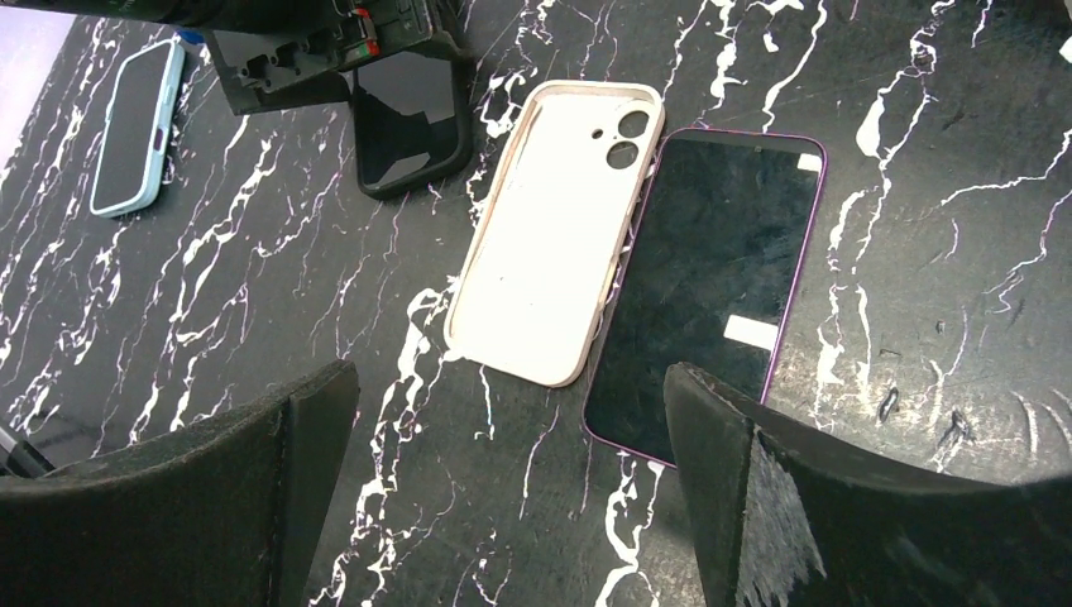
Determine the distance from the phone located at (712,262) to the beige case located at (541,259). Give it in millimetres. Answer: 82 millimetres
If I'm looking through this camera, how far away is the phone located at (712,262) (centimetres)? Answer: 23.6 centimetres
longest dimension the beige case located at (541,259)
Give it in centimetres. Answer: 15.4 centimetres
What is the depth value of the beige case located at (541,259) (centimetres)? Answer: 27.2 centimetres
